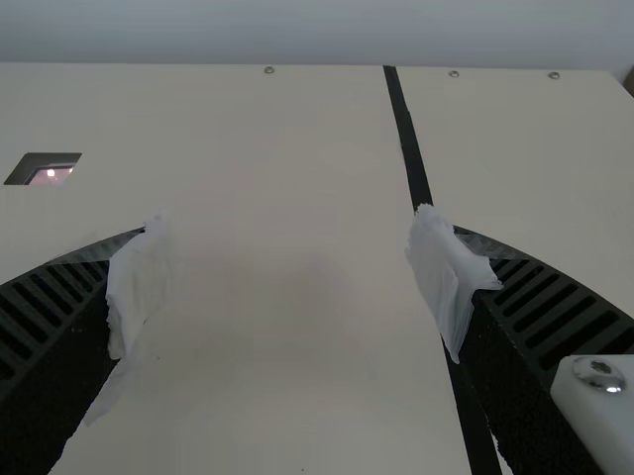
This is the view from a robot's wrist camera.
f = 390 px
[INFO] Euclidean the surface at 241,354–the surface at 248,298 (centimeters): 4.7
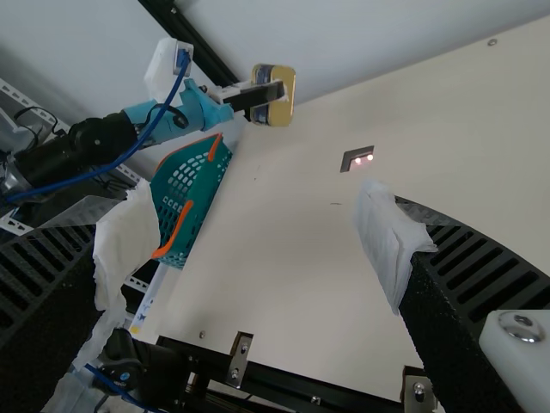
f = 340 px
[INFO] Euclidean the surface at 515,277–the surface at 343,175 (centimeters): 56.4
